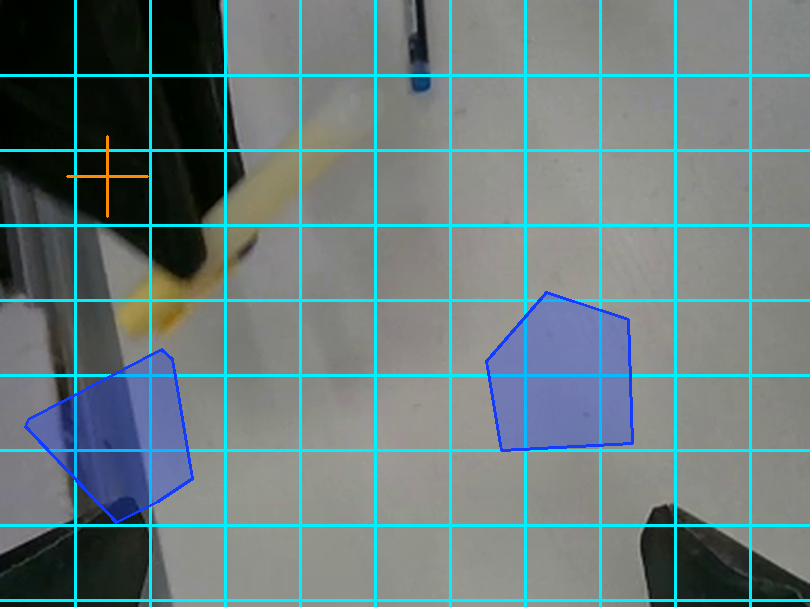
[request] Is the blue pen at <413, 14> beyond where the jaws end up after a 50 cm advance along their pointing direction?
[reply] Nope.
